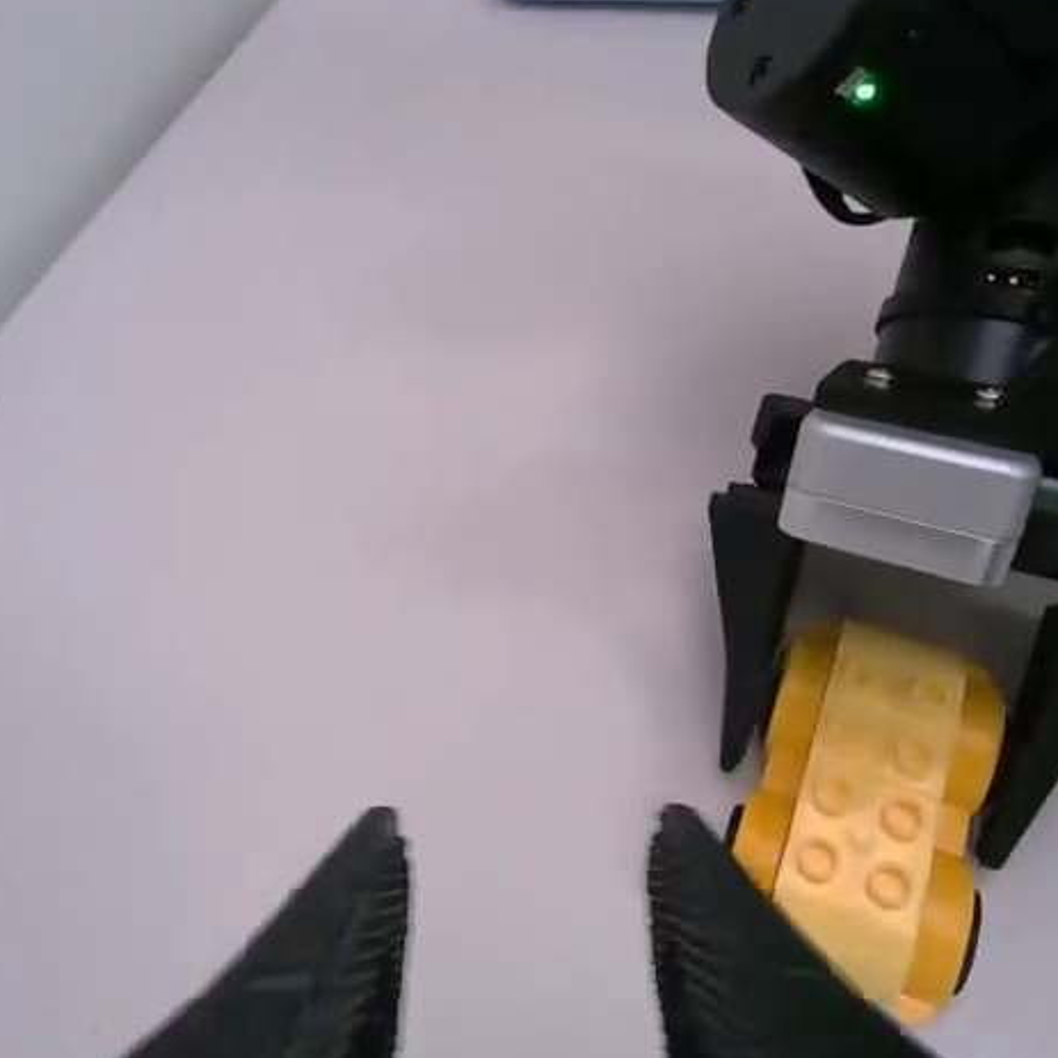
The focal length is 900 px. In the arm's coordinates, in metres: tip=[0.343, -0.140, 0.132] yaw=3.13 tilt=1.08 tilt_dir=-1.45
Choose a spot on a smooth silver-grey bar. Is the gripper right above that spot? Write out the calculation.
Smooth silver-grey bar: at (908, 503)
Spot straight below the gripper: (673, 1027)
Error right in the image ≈ 0.064 m
Error up in the image ≈ 0.078 m
Image right, in the arm's axes = (cos(yaw), sin(yaw)) = (cos(3.13), sin(3.13)) = (-1.000, 0.012)
Image up, in the arm's axes = (-sin(yaw), cos(yaw)) = (-0.012, -1.000)
Move = error right × image right + error up × image up = 0.064 × (-1.000, 0.012) + 0.078 × (-0.012, -1.000) = (-0.065, -0.077) m
New position = tip + move = (0.343, -0.140) + (-0.065, -0.077) = (0.278, -0.217) m
Length of the move = √((-0.065)² + (-0.077)²) = 0.101 m
Lined up (within 0.02 m)? 0.101 ≥ 0.02, so no
